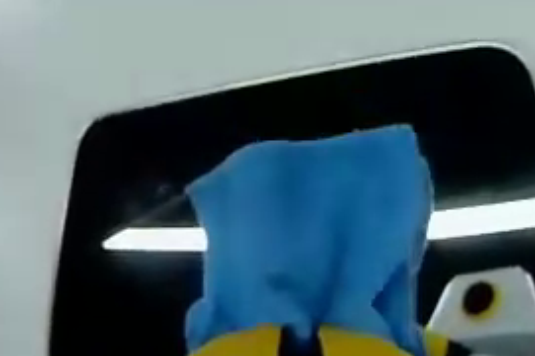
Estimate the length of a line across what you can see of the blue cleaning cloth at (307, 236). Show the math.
True span: about 5.6 cm
Opposite edges: (305, 340), (310, 142)
Span in pixels = sqrt((310 - 305)^2 + (340 - 142)^2) = 198 px
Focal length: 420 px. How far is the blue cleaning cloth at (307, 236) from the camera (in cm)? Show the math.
Distance from the camera = focal length * true span / span in pixels = 420 * 5.6 / 198 = 11.9 cm
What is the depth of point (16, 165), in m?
0.27
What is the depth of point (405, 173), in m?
0.11
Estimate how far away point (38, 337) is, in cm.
19.8
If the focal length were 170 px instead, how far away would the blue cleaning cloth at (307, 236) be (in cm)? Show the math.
Distance from the camera = focal length * true span / span in pixels = 170 * 5.6 / 198 = 4.8 cm
